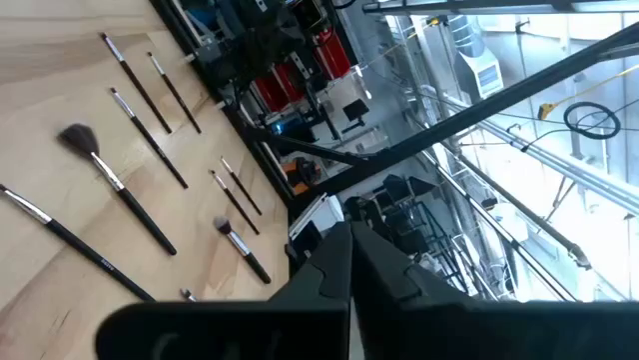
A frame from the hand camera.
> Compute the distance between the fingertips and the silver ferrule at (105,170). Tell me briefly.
Around 28.3 cm to the silver ferrule at (105,170).
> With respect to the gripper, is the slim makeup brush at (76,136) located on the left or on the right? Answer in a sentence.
I'm going with left.
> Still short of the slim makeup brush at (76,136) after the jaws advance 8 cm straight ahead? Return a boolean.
True
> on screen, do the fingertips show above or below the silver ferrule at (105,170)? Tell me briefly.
In the image, the fingertips are below the silver ferrule at (105,170).
